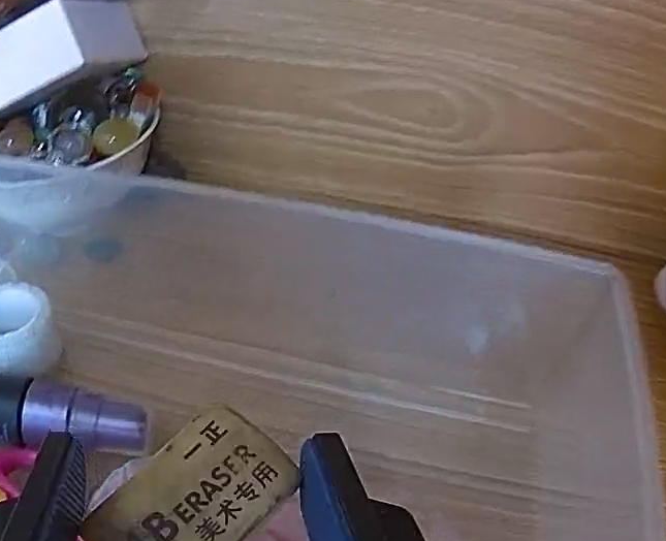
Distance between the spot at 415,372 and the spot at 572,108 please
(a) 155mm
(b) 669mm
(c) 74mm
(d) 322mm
a

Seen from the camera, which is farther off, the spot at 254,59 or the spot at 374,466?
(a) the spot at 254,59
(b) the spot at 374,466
a

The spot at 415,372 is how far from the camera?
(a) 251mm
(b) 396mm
a

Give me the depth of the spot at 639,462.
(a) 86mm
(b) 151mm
b

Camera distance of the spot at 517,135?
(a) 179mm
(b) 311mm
b

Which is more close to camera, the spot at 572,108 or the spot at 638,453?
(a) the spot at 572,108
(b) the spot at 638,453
b

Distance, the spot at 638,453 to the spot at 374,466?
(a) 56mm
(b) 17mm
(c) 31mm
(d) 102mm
d

